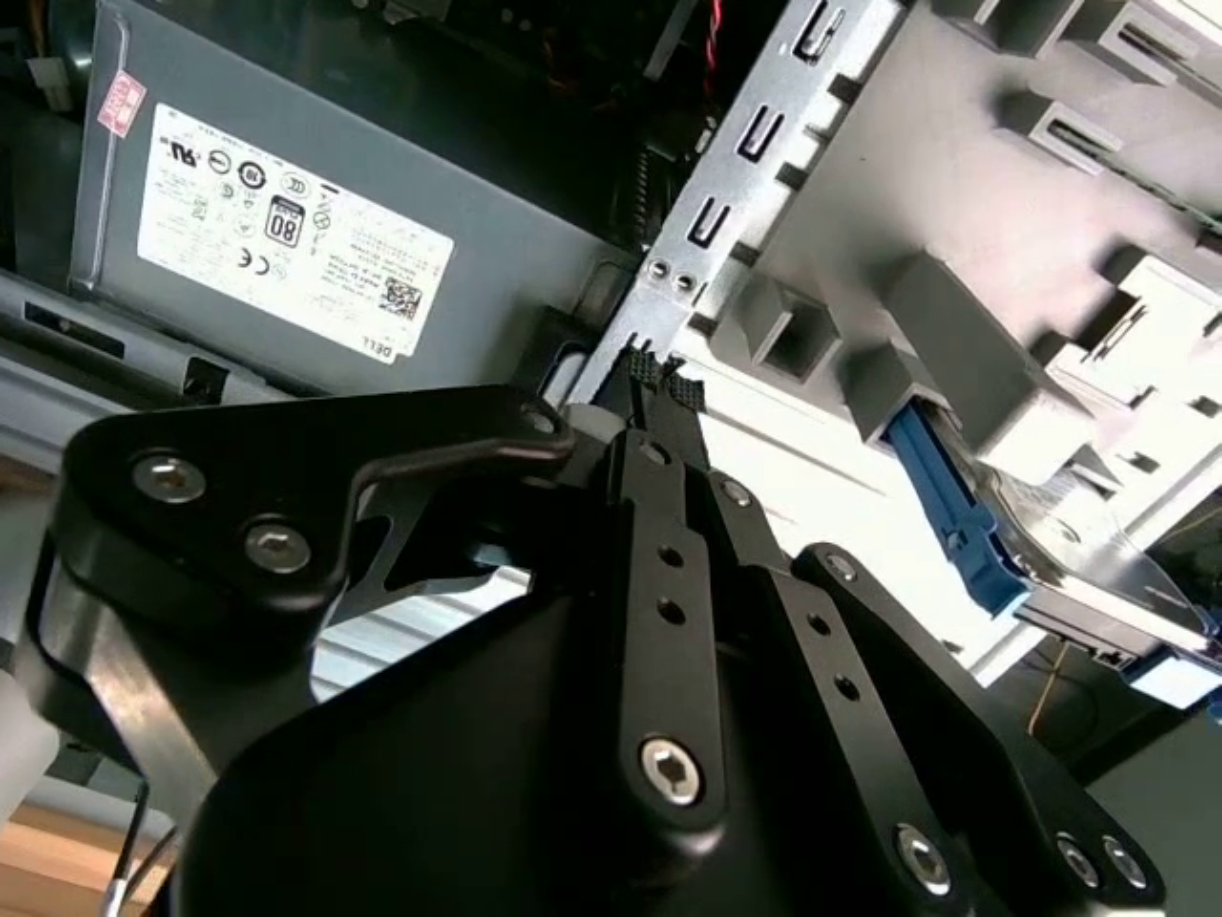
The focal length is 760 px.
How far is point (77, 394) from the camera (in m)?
0.216
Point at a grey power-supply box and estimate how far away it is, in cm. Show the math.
Position in the image: (333, 201)
Edges: (82, 171), (599, 223)
Size in the image = sqrt((599 - 82)^2 + (223 - 171)^2) = 520 px
Real size ≈ 13.3 cm
Depth = focal length * real size / size in the image = 760 * 13.3 / 520 = 19.4 cm
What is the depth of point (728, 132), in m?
0.164
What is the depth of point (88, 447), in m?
0.071
